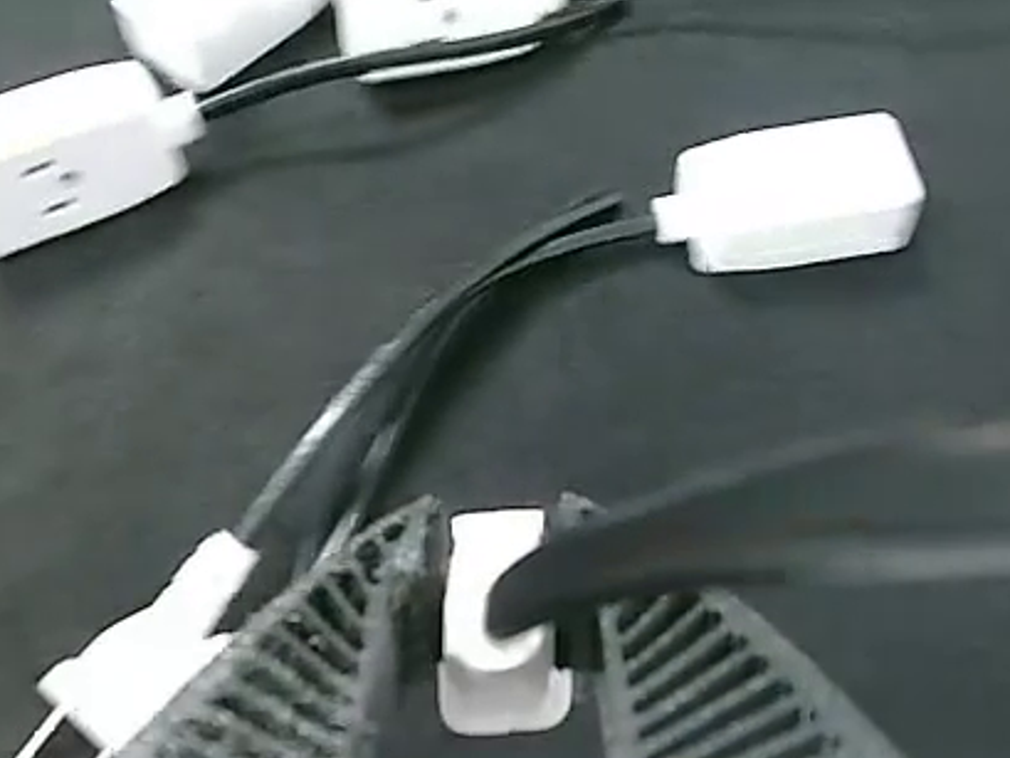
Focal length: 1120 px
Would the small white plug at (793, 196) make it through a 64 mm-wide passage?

yes

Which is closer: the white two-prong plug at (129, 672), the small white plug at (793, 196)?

the white two-prong plug

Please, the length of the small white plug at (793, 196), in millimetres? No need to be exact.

59 mm

